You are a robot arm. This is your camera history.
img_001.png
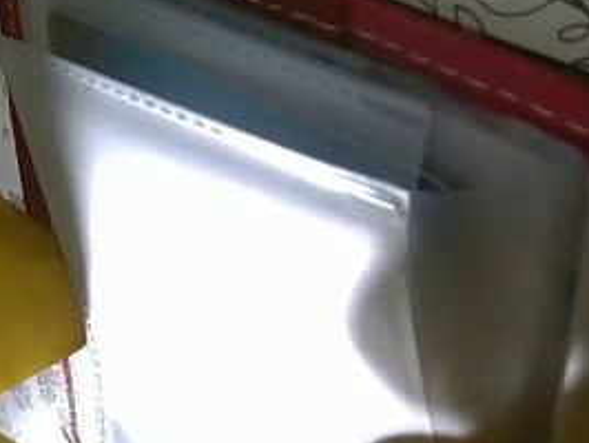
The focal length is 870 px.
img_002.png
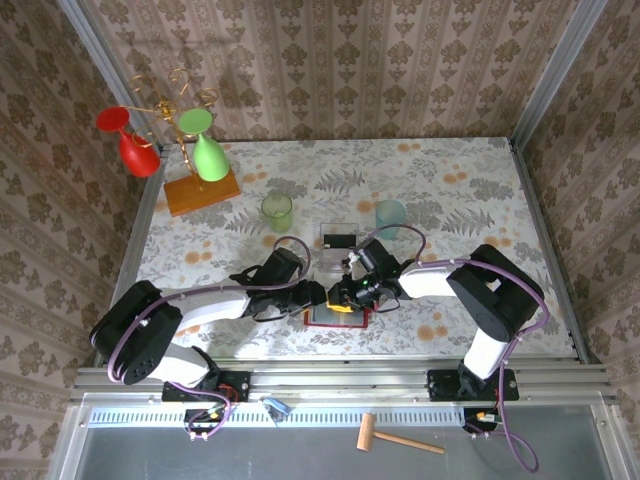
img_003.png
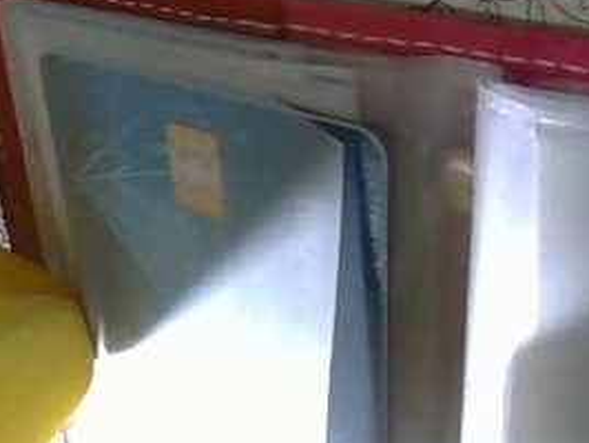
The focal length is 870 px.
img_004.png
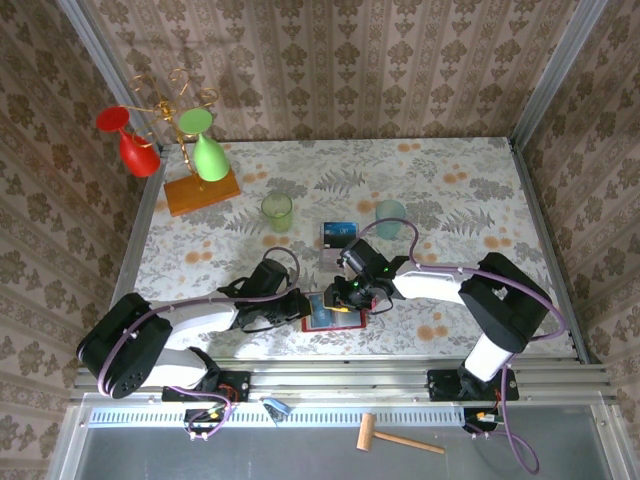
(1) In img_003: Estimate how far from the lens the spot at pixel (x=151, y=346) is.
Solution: The z-distance from the camera to the spot at pixel (x=151, y=346) is 13.5 cm.
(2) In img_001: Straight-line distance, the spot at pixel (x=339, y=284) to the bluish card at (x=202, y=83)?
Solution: The real-world distance between the spot at pixel (x=339, y=284) and the bluish card at (x=202, y=83) is approximately 2.4 cm.
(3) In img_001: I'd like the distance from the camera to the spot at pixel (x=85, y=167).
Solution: From the lens, the spot at pixel (x=85, y=167) is about 10.6 cm away.
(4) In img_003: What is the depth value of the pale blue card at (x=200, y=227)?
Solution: In camera coordinates, the pale blue card at (x=200, y=227) has a depth of 11.6 cm.
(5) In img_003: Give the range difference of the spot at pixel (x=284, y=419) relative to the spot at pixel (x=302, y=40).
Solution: Relative to the spot at pixel (x=302, y=40), the spot at pixel (x=284, y=419) is further back by 2.7 cm.
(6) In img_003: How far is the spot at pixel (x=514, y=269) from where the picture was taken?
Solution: The distance between the camera and the spot at pixel (x=514, y=269) comes out to 9.0 cm.
